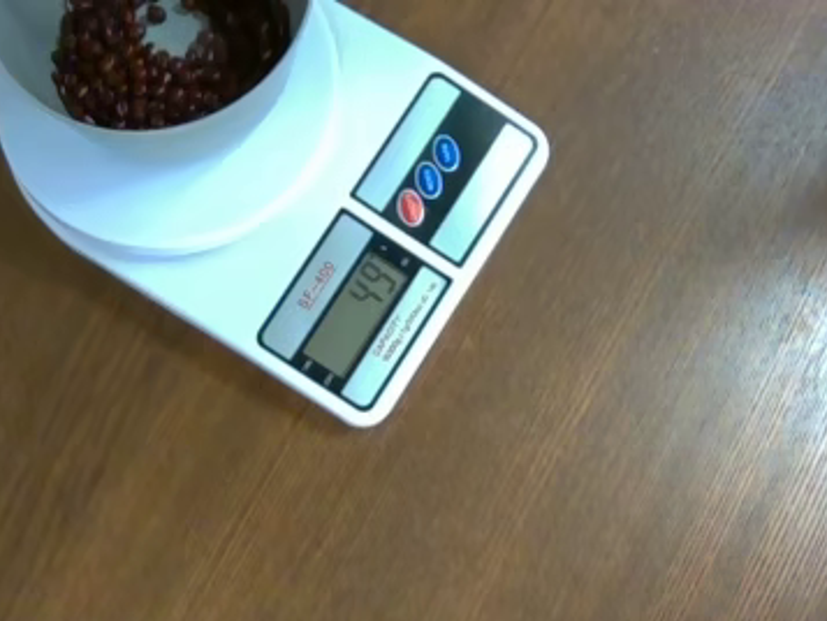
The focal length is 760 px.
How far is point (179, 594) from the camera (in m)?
0.316
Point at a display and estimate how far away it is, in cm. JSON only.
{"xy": [376, 281], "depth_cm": 31.4}
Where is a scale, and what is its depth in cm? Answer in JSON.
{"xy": [304, 239], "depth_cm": 31.3}
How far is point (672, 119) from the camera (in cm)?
34.2
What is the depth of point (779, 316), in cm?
32.8
